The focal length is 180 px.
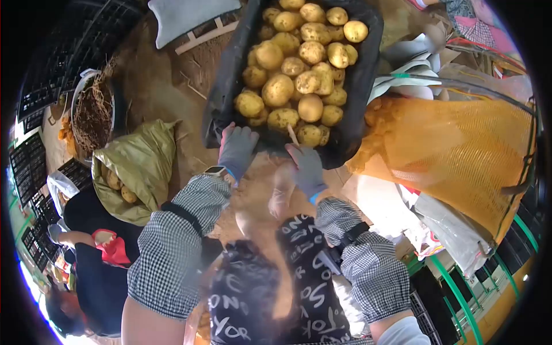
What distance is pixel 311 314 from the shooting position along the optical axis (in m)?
0.32

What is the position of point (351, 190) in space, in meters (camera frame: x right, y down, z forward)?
(0.384, 0.078, 0.893)

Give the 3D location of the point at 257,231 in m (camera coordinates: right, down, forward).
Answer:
(-0.108, 0.269, 0.827)

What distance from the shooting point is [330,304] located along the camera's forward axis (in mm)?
317

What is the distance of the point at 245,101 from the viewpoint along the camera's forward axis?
1.366ft

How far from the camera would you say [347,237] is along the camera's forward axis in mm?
312

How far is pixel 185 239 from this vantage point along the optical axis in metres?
0.19

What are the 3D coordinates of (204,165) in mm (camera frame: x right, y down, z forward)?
(-325, -46, 725)

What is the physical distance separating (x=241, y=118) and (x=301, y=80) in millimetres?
199

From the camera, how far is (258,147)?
467mm

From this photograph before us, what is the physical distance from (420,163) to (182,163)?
103.3 centimetres

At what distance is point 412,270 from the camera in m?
1.27

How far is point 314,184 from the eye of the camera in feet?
1.30

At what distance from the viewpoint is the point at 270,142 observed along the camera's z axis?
471 mm

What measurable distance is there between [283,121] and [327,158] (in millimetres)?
163

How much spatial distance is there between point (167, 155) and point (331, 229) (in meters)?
0.65
